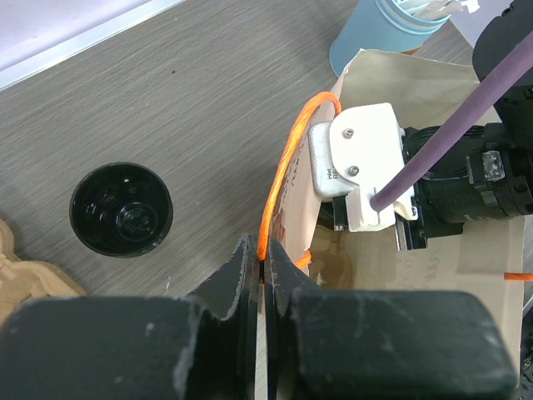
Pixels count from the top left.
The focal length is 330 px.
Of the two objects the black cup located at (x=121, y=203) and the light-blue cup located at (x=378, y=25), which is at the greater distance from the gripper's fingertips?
The light-blue cup.
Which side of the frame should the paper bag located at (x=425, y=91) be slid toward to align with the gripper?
Left.
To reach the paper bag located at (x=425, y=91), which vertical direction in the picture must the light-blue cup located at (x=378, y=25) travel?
Down.
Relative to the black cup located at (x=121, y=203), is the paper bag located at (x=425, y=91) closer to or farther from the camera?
Closer.
